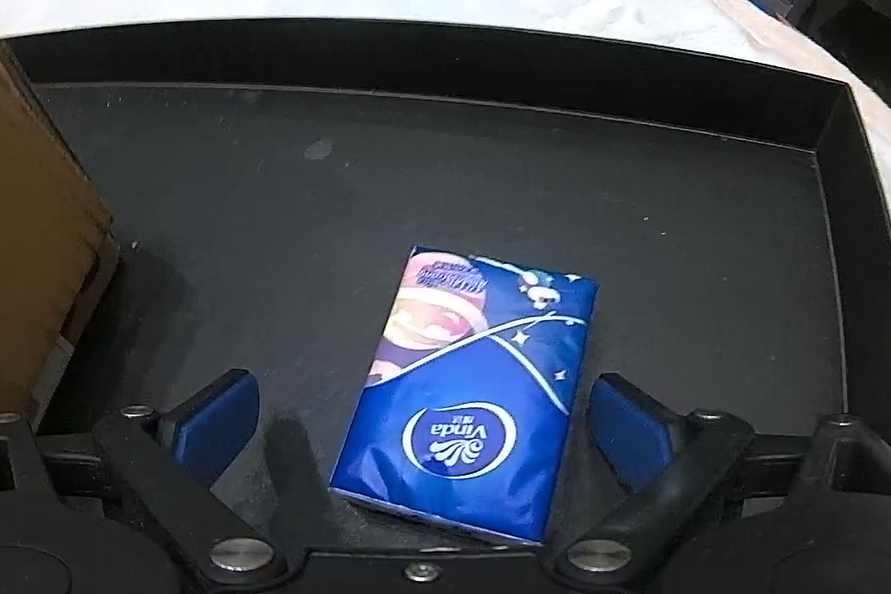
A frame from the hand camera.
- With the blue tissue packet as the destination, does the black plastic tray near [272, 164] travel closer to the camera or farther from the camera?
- Closer
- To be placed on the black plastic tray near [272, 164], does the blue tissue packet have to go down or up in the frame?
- Up
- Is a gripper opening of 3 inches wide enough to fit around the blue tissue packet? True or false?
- True
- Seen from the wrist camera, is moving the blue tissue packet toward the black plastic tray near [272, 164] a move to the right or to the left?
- Left
